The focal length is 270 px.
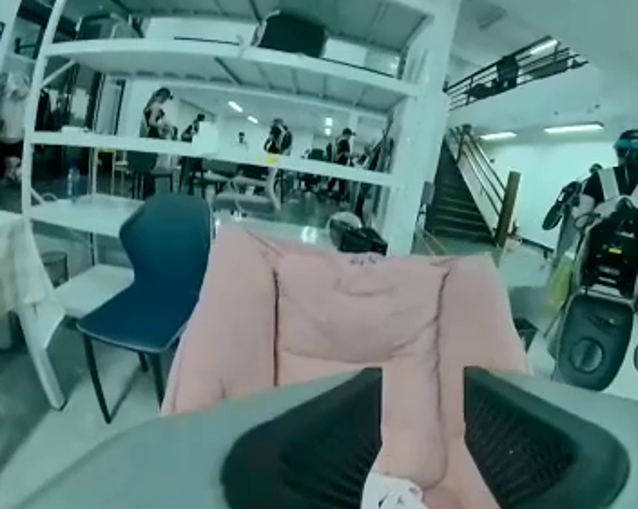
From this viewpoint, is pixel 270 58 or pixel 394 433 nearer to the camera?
pixel 394 433

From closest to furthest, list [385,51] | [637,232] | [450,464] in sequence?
[450,464]
[637,232]
[385,51]

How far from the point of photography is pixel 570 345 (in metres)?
0.81

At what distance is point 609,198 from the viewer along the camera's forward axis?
0.68 m

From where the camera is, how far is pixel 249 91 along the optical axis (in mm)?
1560

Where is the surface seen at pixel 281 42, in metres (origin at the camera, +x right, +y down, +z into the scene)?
(-0.212, -0.852, 0.995)

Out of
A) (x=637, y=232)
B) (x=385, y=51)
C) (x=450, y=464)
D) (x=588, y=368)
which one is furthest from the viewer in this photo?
(x=385, y=51)

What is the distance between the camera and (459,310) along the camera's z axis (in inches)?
20.32

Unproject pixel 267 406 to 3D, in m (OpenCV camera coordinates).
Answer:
(-0.016, 0.040, 0.073)

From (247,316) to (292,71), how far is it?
115.5cm

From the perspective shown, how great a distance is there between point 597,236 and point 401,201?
97.5 cm

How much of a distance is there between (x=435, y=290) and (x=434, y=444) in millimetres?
318

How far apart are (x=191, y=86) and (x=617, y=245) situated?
239.9 cm

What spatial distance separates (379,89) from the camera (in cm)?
112.0

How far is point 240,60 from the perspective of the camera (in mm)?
1035

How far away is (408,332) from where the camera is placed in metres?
0.52

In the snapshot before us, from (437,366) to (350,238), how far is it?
0.84 metres

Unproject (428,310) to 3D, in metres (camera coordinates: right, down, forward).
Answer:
(0.221, 0.121, 0.532)

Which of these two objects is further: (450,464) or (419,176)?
(419,176)

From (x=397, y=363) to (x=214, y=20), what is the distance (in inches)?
83.62

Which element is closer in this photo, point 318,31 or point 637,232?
point 637,232

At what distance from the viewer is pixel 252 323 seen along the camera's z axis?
0.48 meters

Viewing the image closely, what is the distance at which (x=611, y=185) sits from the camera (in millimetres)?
681
